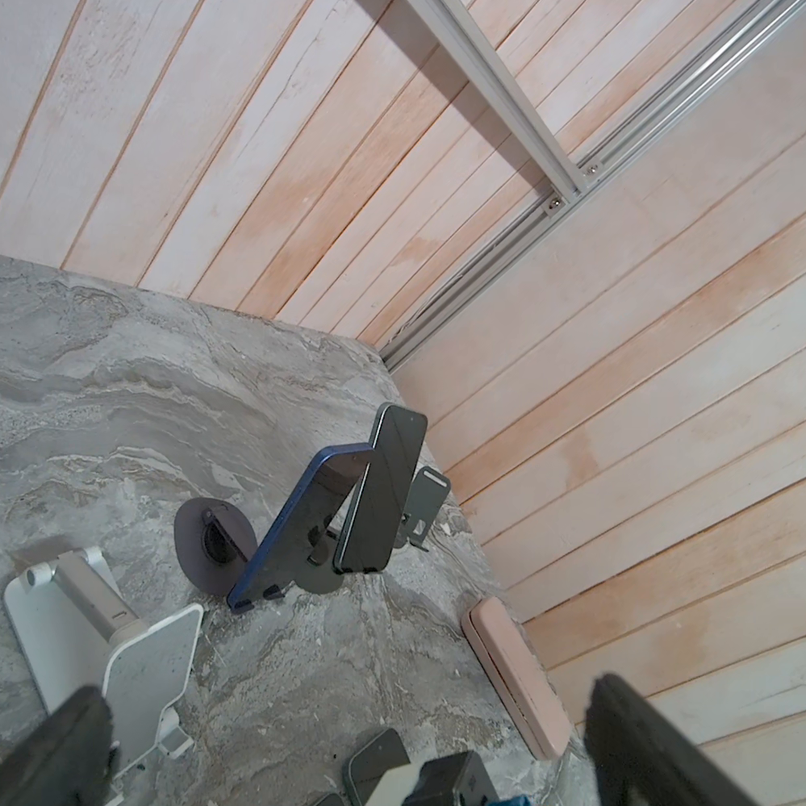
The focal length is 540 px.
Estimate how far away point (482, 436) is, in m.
0.88
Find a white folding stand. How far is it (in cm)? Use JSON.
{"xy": [86, 644], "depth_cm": 34.3}
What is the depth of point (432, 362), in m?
0.93
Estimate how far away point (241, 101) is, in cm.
47.2
